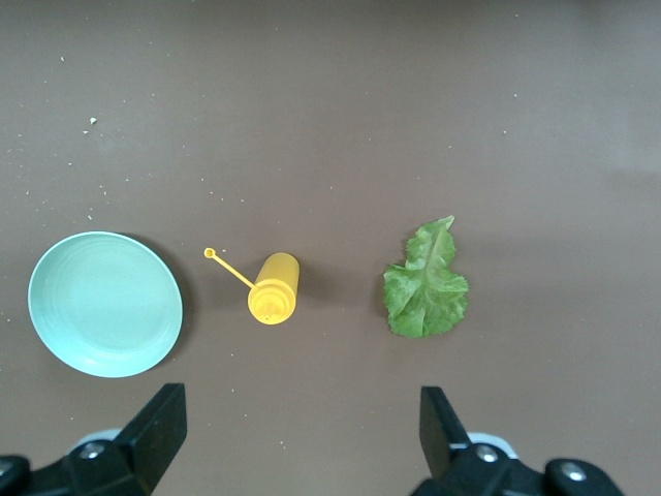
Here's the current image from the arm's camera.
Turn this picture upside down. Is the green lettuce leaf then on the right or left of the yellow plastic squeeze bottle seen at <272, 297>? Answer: left
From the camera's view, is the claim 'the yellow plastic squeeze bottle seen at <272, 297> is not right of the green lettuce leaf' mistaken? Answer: no
